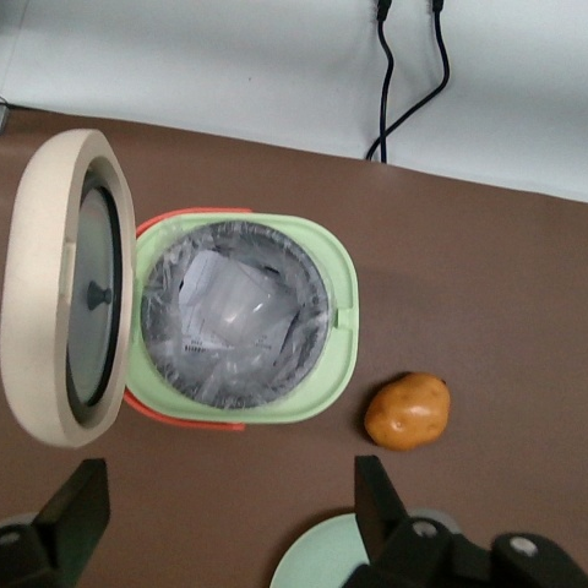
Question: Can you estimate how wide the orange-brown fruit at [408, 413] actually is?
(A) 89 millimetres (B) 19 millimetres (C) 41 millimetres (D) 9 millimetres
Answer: A

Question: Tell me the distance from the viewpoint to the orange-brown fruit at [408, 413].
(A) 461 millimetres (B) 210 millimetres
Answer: A

